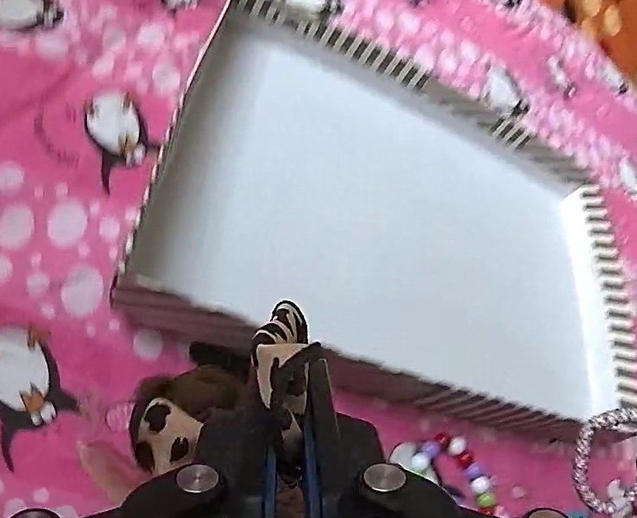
Q1. Is pixel (232, 268) set back farther from the camera than pixel (483, 202)? Return a boolean.
A1. False

Q2. For this image, determine the depth of pixel (56, 306). Tell me briefly.
A2. I'd say 0.208 meters.

Q3. How much further from the camera does pixel (225, 135) appear to be than pixel (53, 97)? Tell me briefly.
A3. Close to 0.041 meters.

Q4. Which is closest to the camera between pixel (318, 221) and pixel (38, 238)? Tell me briefly.
A4. Pixel (38, 238) is closer to the camera.

Q5. Measure the straight-line distance from pixel (225, 135) to pixel (53, 97). Tell me briefly.
A5. Roughly 0.098 meters in a straight line.

